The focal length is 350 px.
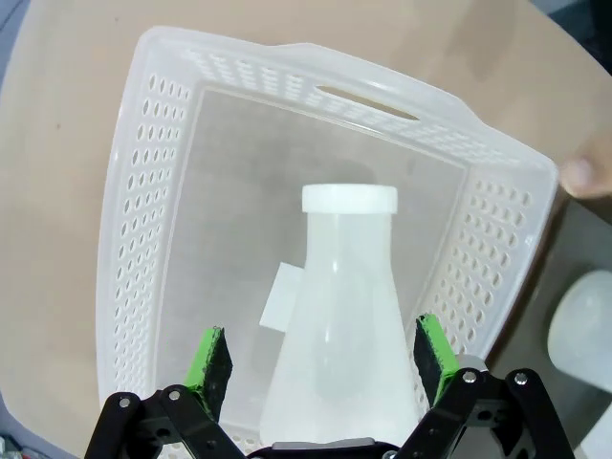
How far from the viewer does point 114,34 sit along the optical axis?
0.589 feet

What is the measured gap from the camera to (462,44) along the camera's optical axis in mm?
198

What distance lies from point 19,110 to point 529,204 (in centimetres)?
34.6

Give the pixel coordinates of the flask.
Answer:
[335, 316]

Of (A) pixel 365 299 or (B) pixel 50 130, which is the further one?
(B) pixel 50 130

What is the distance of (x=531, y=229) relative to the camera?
0.157 meters

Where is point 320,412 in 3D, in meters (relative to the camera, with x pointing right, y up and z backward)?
(0.009, -0.101, -0.177)

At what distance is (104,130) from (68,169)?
0.133 feet

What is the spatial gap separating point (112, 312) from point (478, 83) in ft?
0.882

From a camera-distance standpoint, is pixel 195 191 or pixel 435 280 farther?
pixel 435 280

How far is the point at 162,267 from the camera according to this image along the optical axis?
219mm

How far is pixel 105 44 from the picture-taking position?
181mm

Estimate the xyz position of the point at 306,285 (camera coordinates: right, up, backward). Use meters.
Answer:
(0.001, -0.027, -0.181)

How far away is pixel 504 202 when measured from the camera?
181mm

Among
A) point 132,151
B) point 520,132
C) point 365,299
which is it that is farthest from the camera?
point 520,132

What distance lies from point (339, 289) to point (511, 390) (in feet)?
0.327

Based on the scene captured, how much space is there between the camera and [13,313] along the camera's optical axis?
0.225 m

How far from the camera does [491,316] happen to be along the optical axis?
0.172m
